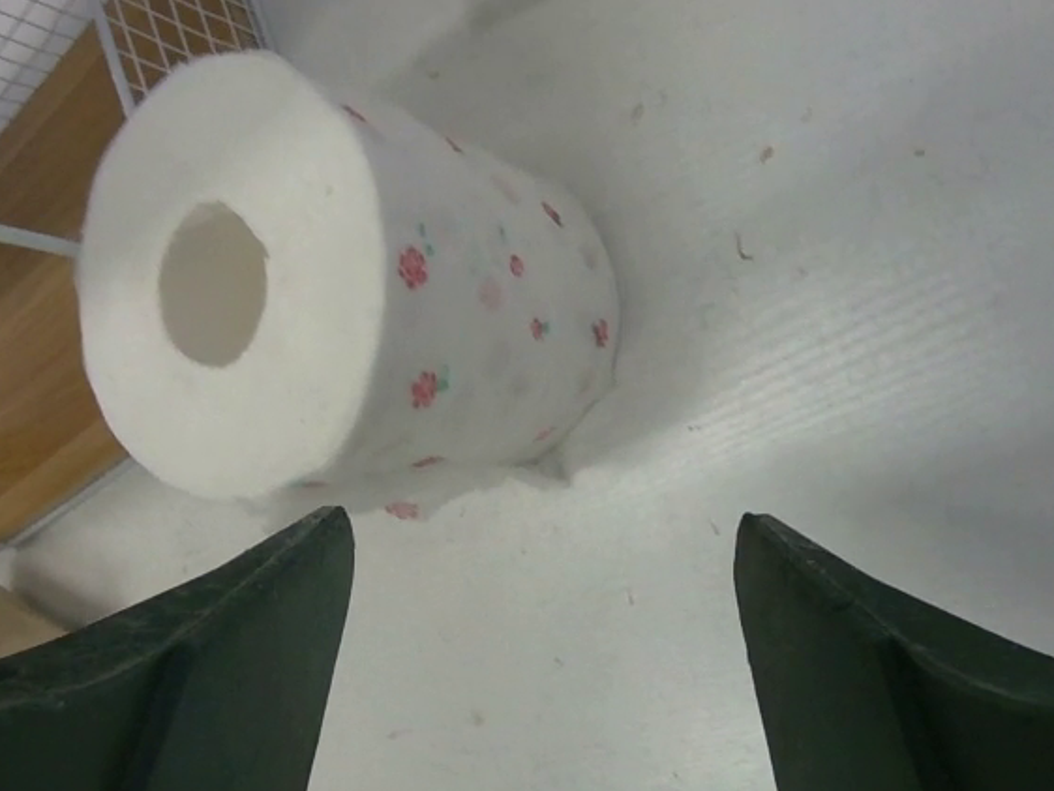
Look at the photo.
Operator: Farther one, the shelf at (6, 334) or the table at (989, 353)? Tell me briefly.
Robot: Probably the shelf.
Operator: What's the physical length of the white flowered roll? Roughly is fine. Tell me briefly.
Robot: Maybe 149 millimeters.
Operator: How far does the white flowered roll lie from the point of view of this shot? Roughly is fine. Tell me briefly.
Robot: About 177 millimeters from the camera.
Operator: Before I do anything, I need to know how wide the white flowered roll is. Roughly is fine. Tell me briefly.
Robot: Around 89 millimeters across.
